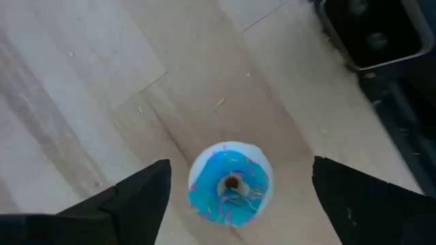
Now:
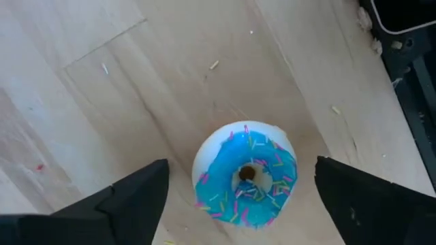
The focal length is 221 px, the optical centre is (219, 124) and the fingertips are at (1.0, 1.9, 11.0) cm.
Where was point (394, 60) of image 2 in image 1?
[370, 86]
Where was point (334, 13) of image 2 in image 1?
[314, 56]
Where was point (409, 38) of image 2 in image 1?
[380, 69]
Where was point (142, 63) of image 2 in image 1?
[166, 103]
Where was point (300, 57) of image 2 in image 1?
[289, 90]
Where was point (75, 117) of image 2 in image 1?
[119, 145]
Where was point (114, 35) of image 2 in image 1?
[146, 85]
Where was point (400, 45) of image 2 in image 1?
[373, 74]
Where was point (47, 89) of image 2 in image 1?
[100, 127]
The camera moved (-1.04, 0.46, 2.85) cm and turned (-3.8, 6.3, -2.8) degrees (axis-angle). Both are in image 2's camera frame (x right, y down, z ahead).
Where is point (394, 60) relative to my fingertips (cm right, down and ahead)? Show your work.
Match in image 1: (370, 86)
Lens distortion: small
Corrected for the turn = (370, 86) rotated by (3.8, -6.3, 2.8) degrees = (340, 80)
Disparity in x = 340 - 394 = -54 px
Pixels from centre = 340 - 219 = 121 px
Depth = (focal length · move right - pixels from centre · move ahead) / disparity = (221 · (-1.04) - 121 · 2.85) / (-54) = (-229.84 - 344.85) / (-54) = -574.69 / (-54) = 10.6 cm
Right of the camera = (x - centre x) · depth / focal length = (394 - 219) · 10.6 / 221 = 8.4 cm
Down from the camera = (y - centre y) · depth / focal length = (60 - 124) · 10.6 / 221 = -3.1 cm
From the fingertips = (right, down, depth) - fingertips = (8.4, -3.1, 10.6) - (1.0, 1.9, 11.0) = (7.4, -5.0, -0.4) cm
If I closed now, would that point be between the fingertips? no
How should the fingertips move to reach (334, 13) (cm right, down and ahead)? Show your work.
Match in image 1: (314, 56)
Lens distortion: small
Corrected for the turn = (314, 56) rotated by (3.8, -6.3, 2.8) degrees = (292, 47)
Disparity in x = 292 - 334 = -42 px
Pixels from centre = 292 - 219 = 73 px
Depth = (focal length · move right - pixels from centre · move ahead) / disparity = (221 · (-1.04) - 73 · 2.85) / (-42) = (-229.84 - 208.05) / (-42) = -437.89 / (-42) = 10.4 cm
Right of the camera = (x - centre x) · depth / focal length = (334 - 219) · 10.4 / 221 = 5.4 cm
Down from the camera = (y - centre y) · depth / focal length = (13 - 124) · 10.4 / 221 = -5.2 cm
From the fingertips = (right, down, depth) - fingertips = (5.4, -5.2, 10.4) - (1.0, 1.9, 11.0) = (4.4, -7.1, -0.6) cm
If I closed now, would that point be between the fingertips? no
